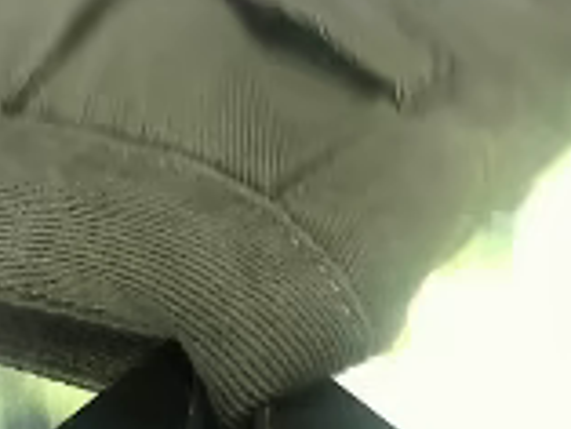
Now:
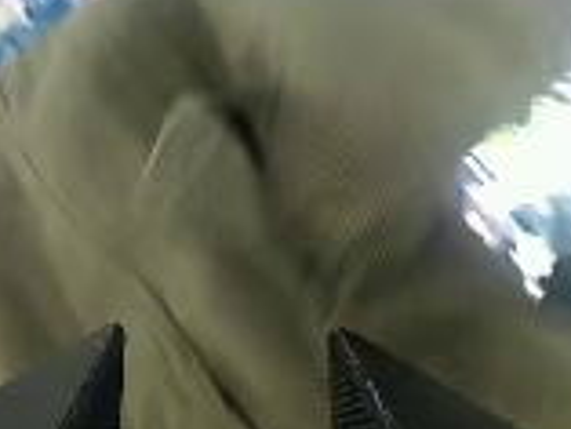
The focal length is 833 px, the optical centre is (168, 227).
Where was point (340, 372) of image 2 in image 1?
on the gripper
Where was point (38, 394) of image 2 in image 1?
on the gripper
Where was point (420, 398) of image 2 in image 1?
on the gripper
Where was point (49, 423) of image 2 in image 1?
on the gripper
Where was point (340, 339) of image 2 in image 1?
on the gripper
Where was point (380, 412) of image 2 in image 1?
on the gripper
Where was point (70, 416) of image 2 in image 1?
on the gripper
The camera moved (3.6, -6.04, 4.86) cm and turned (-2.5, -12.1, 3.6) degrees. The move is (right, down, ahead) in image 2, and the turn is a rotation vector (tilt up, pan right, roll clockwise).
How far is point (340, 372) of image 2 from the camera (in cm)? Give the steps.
Same point in image 1: it moves with the camera, so can't triangulate
Estimated depth ≈ 15.4 cm
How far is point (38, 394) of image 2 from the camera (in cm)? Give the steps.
Same point in image 1: it moves with the camera, so can't triangulate
Estimated depth ≈ 12.6 cm
